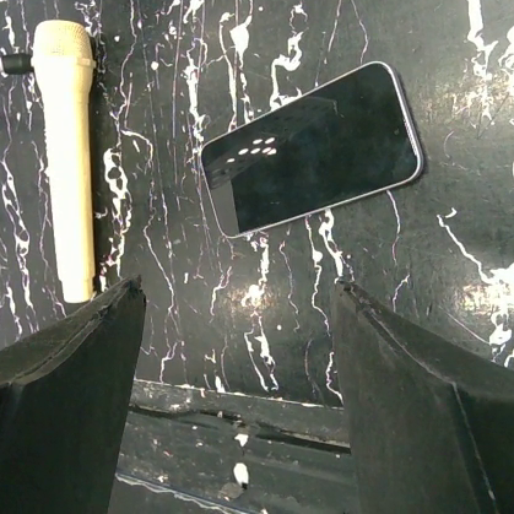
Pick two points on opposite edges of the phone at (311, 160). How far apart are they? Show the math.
Physical span ≈ 6.9 cm
Edge pixels: (292, 102), (327, 207)
Apparent span = sqrt((327 - 292)^2 + (207 - 102)^2) = 111 px
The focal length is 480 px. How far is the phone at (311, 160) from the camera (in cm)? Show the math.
Distance from the camera = focal length * physical span / apparent span = 480 * 6.9 / 111 = 29.8 cm
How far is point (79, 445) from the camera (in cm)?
8.8
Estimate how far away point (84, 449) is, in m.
0.092
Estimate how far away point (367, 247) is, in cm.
29.3
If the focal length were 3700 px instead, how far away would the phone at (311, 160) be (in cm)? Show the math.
Distance from the camera = focal length * physical span / apparent span = 3700 * 6.9 / 111 = 230.0 cm
